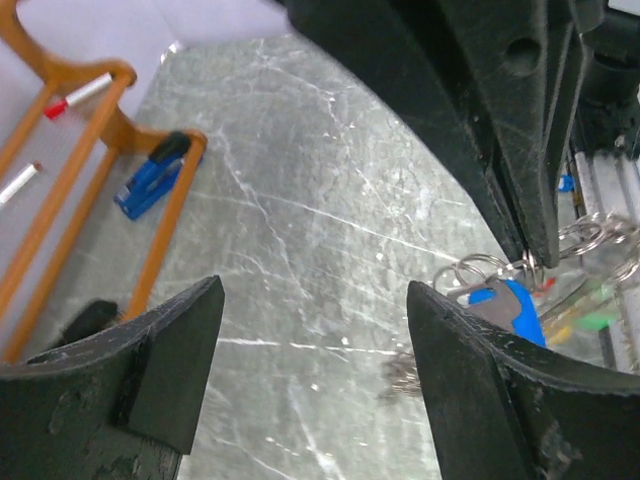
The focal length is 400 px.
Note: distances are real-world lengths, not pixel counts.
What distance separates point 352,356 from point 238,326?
0.146 metres

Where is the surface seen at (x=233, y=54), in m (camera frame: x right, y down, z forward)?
(-0.172, -0.368, 0.783)

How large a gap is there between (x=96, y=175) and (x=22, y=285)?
206 millimetres

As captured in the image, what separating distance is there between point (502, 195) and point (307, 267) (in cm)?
38.8

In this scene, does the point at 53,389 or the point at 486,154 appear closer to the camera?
the point at 53,389

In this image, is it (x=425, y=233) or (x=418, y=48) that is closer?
(x=418, y=48)

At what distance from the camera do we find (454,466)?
0.097 metres

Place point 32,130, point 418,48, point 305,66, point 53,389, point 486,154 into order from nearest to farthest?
point 53,389, point 418,48, point 486,154, point 32,130, point 305,66

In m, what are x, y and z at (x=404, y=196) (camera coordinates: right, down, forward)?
(0.111, -0.056, 0.522)

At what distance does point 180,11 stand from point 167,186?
0.443 m

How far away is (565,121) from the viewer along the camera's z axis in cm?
13.8

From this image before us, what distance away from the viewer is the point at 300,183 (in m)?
0.575

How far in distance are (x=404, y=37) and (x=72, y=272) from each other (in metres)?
0.638

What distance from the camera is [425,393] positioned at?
12.5 cm

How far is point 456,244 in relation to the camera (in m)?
0.472

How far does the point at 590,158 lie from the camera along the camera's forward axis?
48.7cm

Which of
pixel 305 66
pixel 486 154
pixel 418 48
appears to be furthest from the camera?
pixel 305 66

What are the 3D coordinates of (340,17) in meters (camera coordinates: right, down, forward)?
(0.005, -0.051, 0.090)

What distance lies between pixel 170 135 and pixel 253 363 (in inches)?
14.55

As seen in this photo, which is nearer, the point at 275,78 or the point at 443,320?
the point at 443,320

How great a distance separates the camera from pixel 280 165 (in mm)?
602

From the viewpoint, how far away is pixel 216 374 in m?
0.461

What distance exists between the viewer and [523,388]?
0.066 metres
